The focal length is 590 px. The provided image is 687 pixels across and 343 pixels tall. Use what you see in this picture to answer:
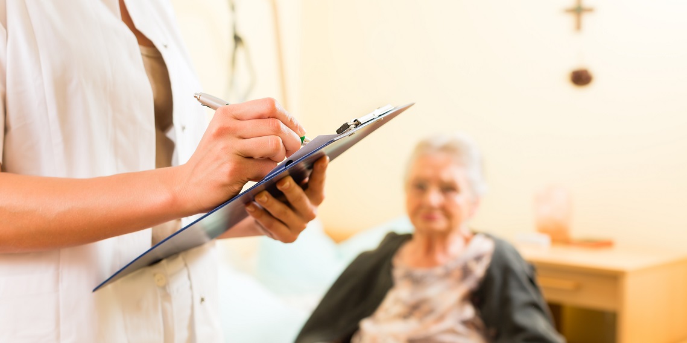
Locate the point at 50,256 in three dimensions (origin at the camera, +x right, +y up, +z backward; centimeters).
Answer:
(-27, -8, -55)

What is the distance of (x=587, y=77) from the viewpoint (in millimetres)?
2416

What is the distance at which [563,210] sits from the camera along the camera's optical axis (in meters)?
2.40

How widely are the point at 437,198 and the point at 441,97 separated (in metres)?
0.83

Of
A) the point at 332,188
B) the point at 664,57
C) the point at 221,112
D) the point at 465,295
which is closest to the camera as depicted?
the point at 221,112

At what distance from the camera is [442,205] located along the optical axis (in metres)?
2.01

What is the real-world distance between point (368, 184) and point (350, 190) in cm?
10

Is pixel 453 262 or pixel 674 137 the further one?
pixel 674 137

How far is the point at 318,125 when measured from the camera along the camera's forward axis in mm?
2924

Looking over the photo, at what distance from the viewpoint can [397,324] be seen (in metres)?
1.92

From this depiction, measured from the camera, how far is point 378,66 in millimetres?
2830

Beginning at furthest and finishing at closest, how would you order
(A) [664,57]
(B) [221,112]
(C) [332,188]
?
(C) [332,188] > (A) [664,57] > (B) [221,112]

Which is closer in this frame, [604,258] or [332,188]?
[604,258]

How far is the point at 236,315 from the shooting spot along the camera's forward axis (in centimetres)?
184

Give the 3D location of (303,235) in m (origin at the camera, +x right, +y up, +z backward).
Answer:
(-0.17, -0.27, -2.47)

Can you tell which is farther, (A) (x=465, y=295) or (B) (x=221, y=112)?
(A) (x=465, y=295)

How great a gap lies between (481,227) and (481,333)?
2.84 ft

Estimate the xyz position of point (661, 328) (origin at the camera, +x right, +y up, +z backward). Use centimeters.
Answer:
(117, -58, -218)

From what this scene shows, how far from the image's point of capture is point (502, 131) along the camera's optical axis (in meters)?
2.59

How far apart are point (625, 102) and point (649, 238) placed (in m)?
0.55

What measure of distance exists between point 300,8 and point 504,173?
127cm

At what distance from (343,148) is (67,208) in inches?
11.3

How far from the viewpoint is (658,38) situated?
2.28m
